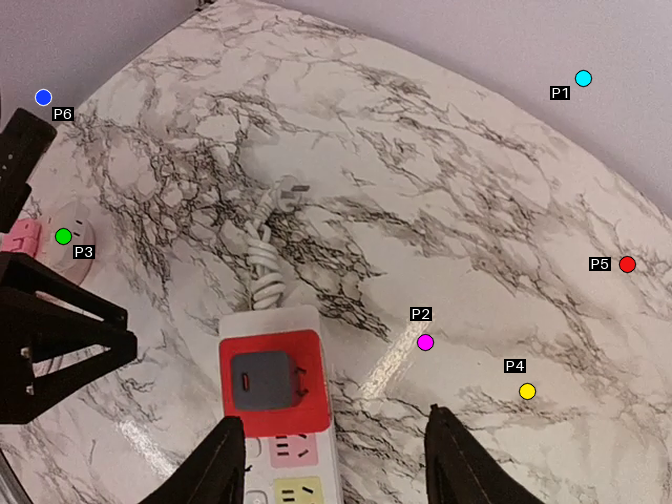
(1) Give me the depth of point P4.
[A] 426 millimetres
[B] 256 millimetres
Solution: B
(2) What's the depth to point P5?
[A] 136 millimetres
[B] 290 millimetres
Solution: B
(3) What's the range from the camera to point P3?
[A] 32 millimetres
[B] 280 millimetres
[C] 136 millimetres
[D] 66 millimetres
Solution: B
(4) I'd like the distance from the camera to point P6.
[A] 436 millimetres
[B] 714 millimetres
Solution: A
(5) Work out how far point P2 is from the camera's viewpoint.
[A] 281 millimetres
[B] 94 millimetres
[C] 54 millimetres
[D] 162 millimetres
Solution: A
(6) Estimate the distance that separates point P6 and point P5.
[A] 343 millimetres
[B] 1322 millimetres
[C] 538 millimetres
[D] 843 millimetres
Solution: D
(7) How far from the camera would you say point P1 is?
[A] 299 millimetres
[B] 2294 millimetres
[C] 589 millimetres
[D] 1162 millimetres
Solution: A
